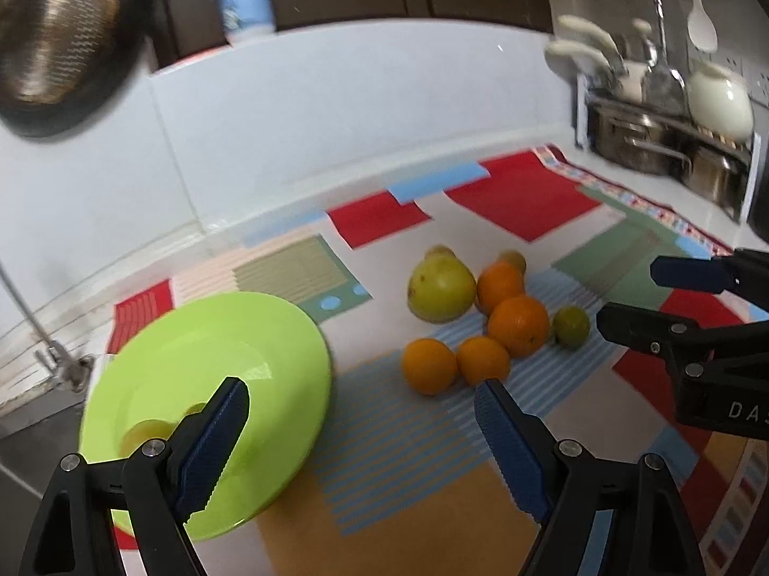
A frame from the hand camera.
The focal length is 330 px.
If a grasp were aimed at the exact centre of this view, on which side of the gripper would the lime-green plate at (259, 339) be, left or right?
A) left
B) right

A

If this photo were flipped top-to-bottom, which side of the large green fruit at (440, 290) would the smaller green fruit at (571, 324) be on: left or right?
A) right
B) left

A

